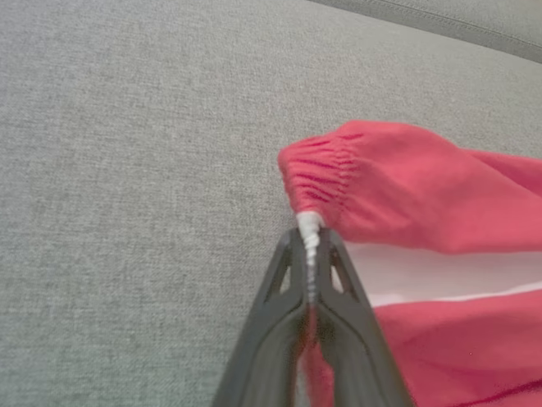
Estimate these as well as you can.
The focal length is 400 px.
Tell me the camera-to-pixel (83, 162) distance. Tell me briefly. The depth of pixel (83, 162) is 0.166 m.
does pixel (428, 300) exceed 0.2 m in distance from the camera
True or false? false
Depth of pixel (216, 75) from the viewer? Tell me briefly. The distance from the camera to pixel (216, 75) is 0.219 m.
